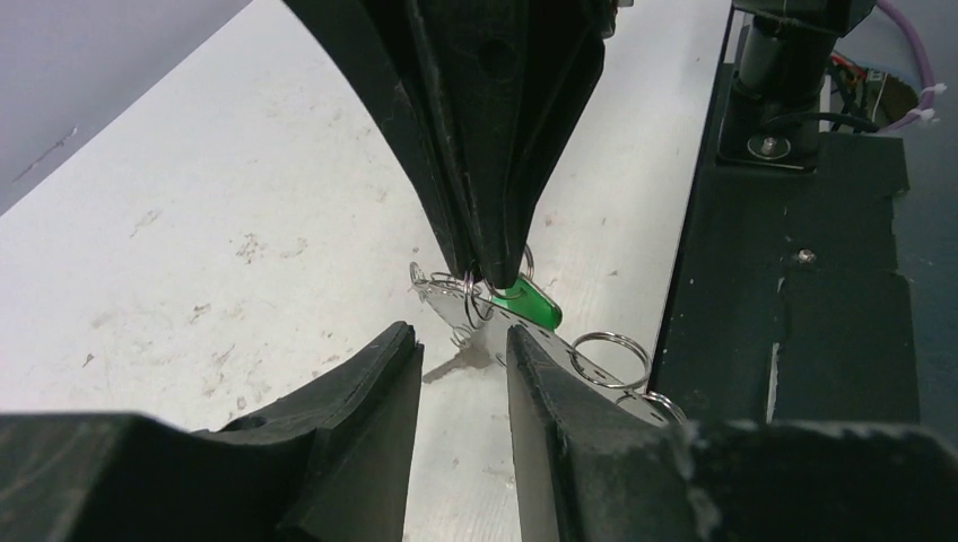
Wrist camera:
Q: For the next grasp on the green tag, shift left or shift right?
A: right
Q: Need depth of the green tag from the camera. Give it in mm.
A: ~161mm
